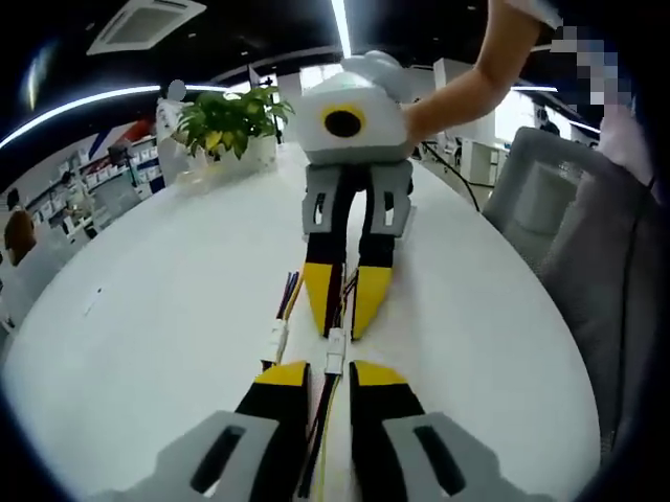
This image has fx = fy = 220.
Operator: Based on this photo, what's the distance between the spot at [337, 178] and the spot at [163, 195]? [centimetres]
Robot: 95.2 centimetres
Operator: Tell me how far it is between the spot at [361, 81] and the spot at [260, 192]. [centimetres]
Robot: 37.5 centimetres
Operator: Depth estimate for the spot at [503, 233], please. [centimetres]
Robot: 25.0 centimetres
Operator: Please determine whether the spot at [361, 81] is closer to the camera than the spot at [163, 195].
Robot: yes
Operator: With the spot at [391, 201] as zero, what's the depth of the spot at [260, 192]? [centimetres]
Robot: 28.8 centimetres
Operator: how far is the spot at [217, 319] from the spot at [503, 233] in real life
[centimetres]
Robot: 36.6 centimetres
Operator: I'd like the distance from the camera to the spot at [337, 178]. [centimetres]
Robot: 16.2 centimetres
